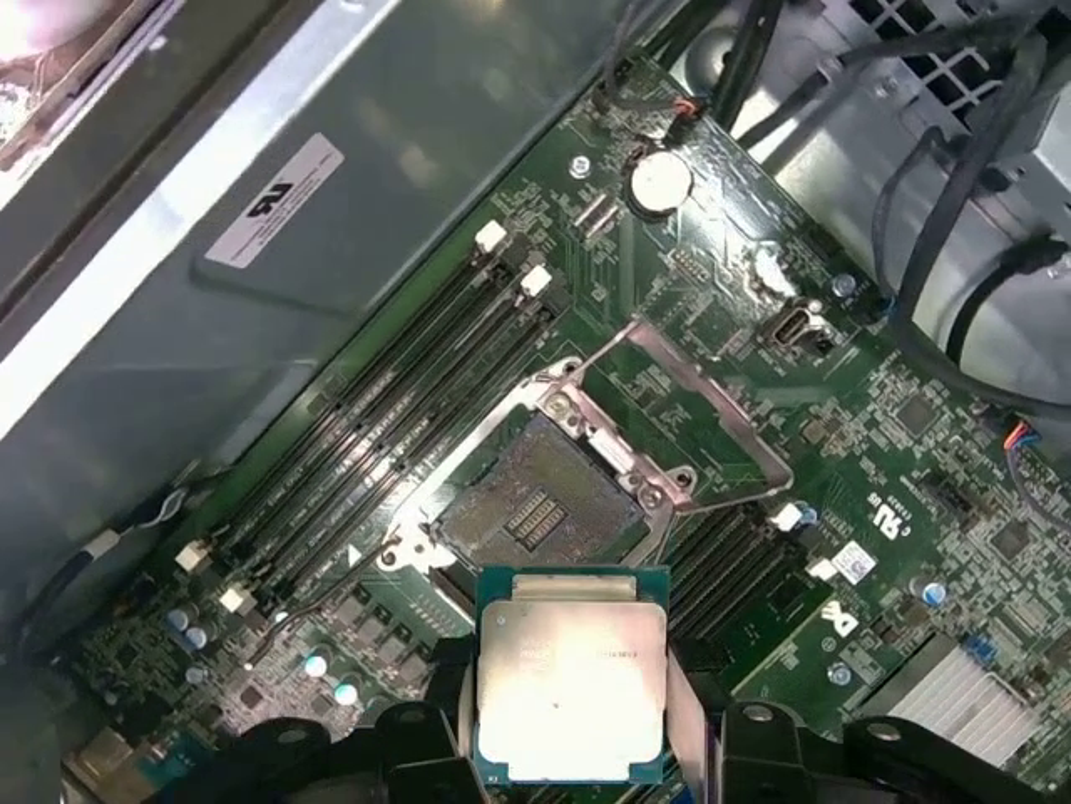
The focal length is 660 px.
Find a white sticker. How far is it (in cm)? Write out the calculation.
Pixel: (318, 159)
Edge pixels: (223, 262), (331, 144)
Apparent span = sqrt((331 - 223)**2 + (262 - 144)**2) = 160 px
Physical span ~ 3.0 cm
Distance from the camera = focal length * physical span / apparent span = 660 * 3.0 / 160 = 12.4 cm
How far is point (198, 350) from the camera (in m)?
0.146
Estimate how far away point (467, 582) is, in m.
0.238
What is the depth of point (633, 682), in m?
0.146
